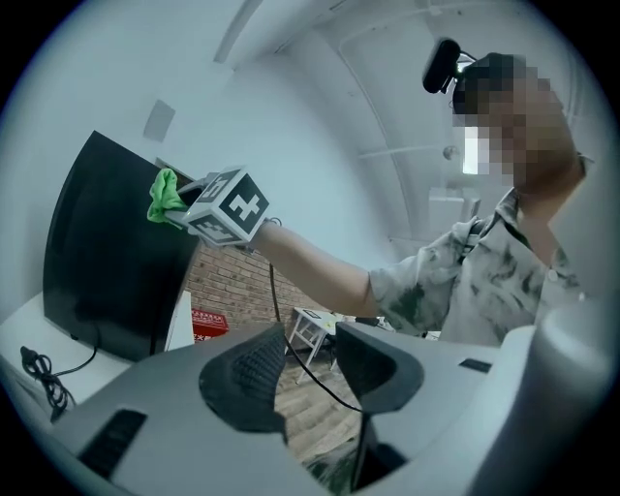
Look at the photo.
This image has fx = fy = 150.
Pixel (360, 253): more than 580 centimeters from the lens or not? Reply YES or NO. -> NO
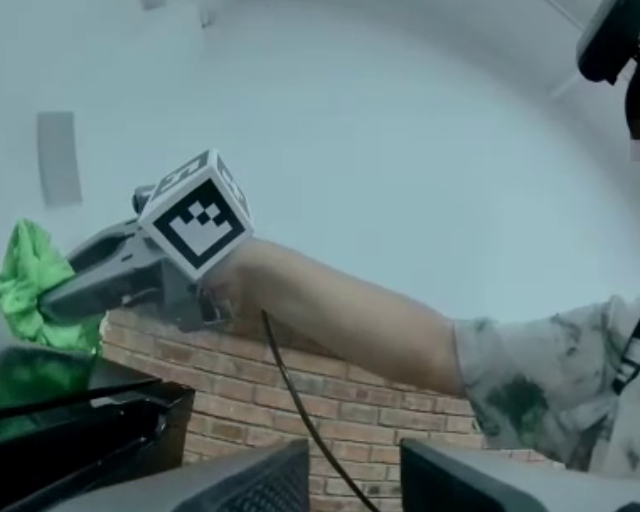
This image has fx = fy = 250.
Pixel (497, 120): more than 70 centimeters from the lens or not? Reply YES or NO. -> YES
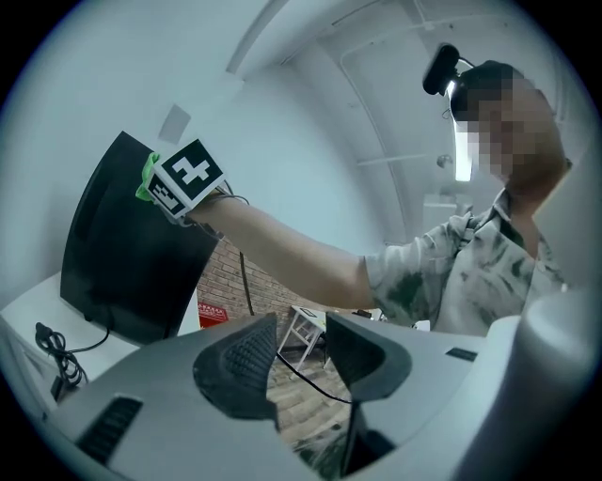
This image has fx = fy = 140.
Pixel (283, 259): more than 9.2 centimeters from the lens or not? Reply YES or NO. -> YES
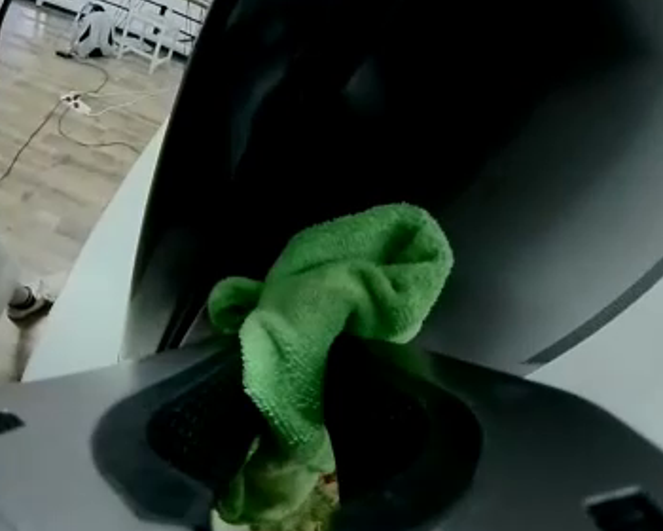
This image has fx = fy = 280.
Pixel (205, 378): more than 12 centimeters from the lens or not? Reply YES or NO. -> NO
